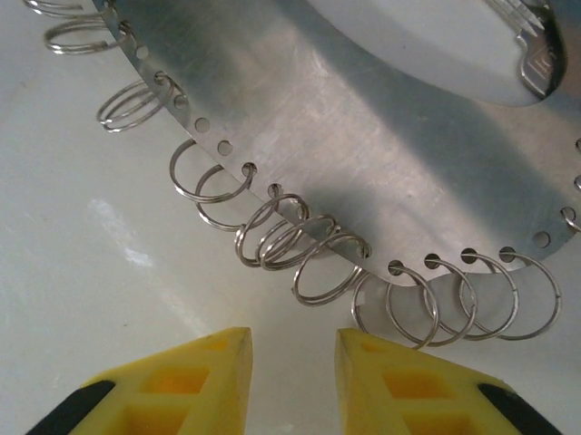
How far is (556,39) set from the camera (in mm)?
98

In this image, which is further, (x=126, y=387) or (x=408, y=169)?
(x=408, y=169)

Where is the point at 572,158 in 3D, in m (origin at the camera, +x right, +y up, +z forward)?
(0.077, 0.016, 0.096)

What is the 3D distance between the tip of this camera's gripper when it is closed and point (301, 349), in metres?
0.011

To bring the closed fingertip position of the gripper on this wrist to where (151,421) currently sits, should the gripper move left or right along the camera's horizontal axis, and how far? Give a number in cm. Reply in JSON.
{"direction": "left", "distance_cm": 2.5}

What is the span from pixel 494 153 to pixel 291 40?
6.5 cm

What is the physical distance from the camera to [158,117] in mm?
108

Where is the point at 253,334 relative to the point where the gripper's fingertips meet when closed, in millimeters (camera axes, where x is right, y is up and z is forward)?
(-12, -1, 11)

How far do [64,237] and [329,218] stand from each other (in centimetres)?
8.2

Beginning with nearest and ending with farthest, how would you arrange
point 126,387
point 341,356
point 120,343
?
point 126,387, point 341,356, point 120,343

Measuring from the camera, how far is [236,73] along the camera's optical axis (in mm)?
102

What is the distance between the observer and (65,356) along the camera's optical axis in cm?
10.9

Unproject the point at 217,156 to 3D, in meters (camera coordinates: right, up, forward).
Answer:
(-0.021, 0.018, 0.103)

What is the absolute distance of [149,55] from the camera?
0.103 meters

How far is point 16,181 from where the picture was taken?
11.2 cm

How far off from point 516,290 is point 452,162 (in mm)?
40

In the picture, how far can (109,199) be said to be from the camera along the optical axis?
109 millimetres

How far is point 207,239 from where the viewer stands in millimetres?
106

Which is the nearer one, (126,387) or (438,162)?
(126,387)

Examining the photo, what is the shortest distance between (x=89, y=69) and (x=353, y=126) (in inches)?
3.29

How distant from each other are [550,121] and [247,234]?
90 millimetres

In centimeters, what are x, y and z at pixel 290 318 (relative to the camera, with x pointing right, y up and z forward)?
(0.1, -2.9, 10.4)

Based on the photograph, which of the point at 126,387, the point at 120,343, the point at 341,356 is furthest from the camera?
the point at 120,343

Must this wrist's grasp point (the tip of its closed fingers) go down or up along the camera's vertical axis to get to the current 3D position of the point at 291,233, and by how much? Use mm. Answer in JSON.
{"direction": "up", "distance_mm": 29}

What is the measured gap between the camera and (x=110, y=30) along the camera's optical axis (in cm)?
10.3

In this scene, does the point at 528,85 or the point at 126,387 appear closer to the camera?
the point at 126,387

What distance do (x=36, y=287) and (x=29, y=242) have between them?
0.014 meters
